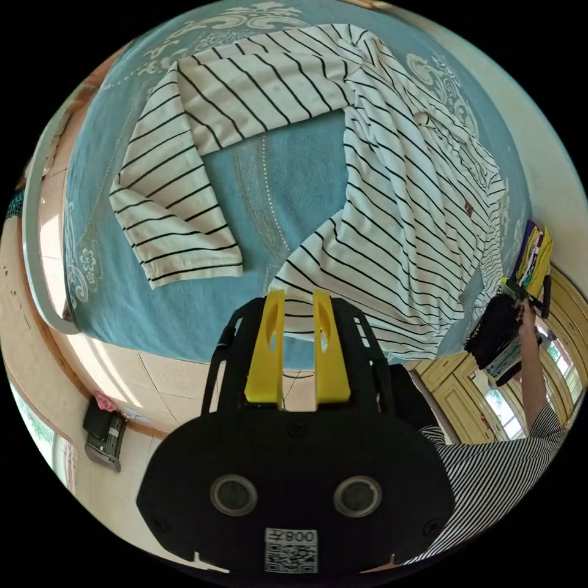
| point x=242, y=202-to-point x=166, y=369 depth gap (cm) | 75.6 |
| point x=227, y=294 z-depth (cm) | 18.6 |
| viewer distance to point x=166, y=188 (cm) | 11.1 |
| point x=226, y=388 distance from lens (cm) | 6.3 |
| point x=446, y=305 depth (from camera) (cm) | 27.5 |
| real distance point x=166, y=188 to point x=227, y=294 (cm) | 12.8 |
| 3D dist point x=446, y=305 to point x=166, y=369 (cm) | 140.2 |
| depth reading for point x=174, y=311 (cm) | 18.0 |
